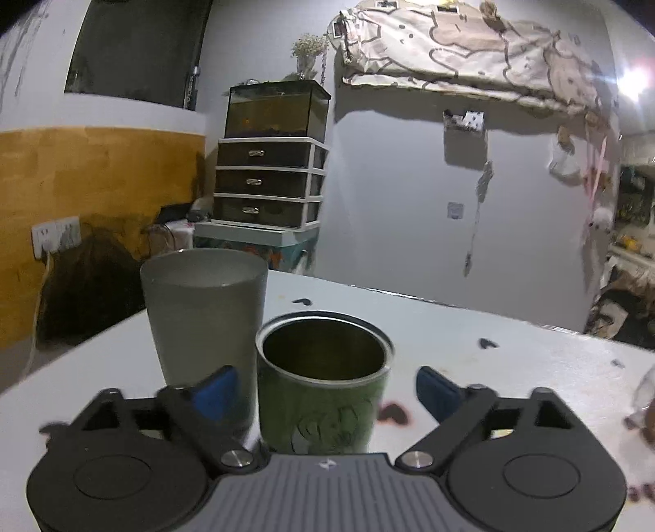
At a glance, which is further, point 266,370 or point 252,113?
point 252,113

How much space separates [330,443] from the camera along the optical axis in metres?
0.144

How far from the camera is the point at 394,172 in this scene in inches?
37.25

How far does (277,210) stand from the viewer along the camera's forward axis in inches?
34.55

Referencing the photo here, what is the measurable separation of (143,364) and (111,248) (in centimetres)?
51.6

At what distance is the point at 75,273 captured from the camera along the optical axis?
1.816ft

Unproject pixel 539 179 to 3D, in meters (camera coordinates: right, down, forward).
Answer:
(0.716, -0.401, 0.787)

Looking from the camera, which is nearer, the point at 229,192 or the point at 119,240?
the point at 119,240

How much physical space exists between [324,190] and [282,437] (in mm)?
994

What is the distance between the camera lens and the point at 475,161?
2.775 feet

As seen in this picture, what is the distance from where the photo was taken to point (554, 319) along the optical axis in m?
0.906

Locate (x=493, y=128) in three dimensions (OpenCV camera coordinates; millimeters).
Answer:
(550, -562, 783)

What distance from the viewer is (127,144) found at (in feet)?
2.413

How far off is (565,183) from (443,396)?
1.098m

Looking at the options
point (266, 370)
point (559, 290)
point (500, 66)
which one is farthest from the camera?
point (559, 290)

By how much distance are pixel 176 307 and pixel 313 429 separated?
0.092 metres

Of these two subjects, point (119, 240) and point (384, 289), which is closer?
point (119, 240)

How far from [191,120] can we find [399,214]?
900 millimetres

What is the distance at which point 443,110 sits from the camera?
0.809 m

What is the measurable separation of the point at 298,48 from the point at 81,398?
1096mm

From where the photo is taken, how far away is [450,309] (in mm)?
432

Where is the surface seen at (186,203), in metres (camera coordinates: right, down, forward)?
(-0.544, -0.367, 1.052)

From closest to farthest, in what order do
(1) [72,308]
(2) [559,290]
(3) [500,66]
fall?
(1) [72,308] → (3) [500,66] → (2) [559,290]
